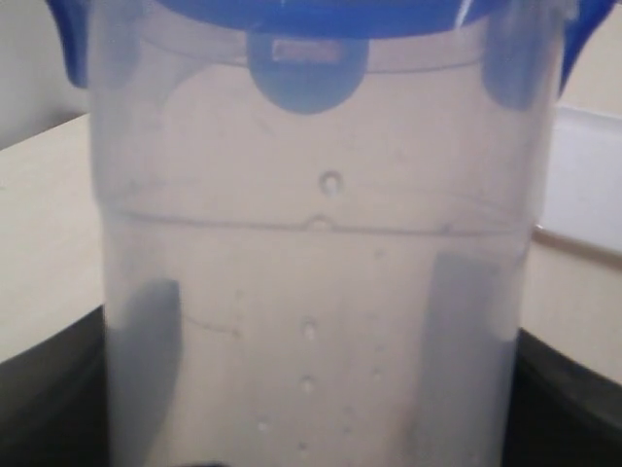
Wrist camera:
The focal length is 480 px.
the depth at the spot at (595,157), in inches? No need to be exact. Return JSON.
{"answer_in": 14}
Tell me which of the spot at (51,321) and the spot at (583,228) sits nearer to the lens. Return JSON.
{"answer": "spot at (51,321)"}
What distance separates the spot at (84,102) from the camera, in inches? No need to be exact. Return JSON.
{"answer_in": 16}
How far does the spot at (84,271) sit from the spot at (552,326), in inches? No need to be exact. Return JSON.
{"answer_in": 9}
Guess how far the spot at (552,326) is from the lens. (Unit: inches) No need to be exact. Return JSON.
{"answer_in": 9}
